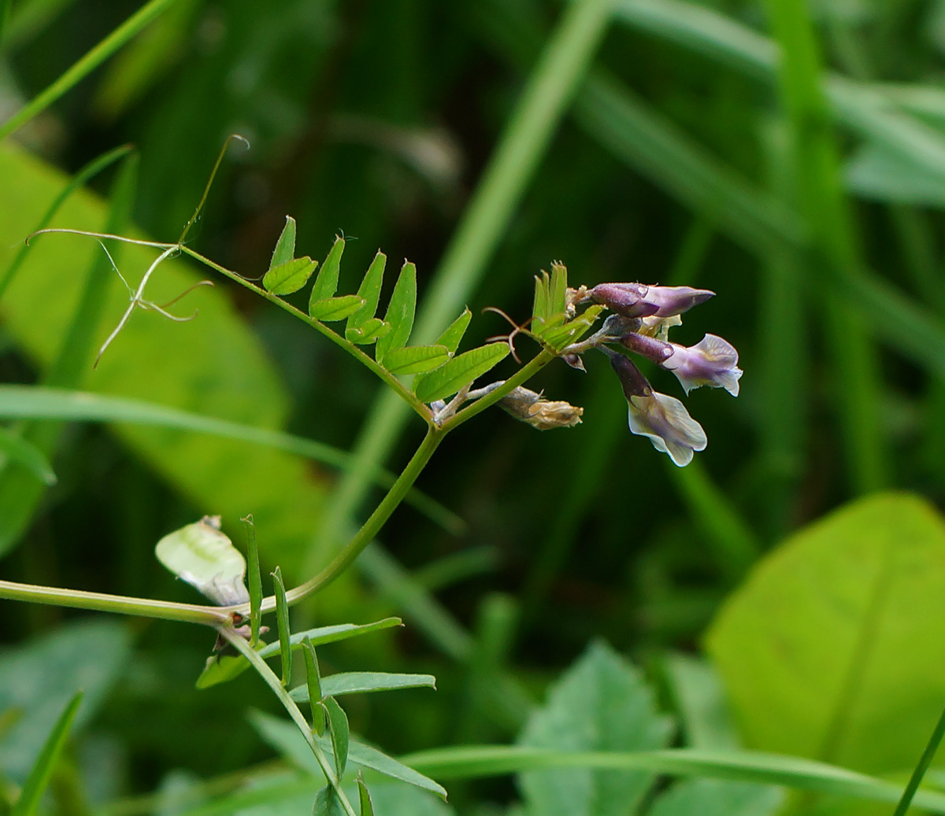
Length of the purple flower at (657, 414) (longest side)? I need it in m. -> 0.016 m
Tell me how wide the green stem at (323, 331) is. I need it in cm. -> 0.1 cm
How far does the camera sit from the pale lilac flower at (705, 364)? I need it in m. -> 0.174 m
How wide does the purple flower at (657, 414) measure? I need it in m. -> 0.006 m
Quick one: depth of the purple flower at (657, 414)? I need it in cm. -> 17.4 cm
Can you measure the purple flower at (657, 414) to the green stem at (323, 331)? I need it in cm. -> 4.1 cm
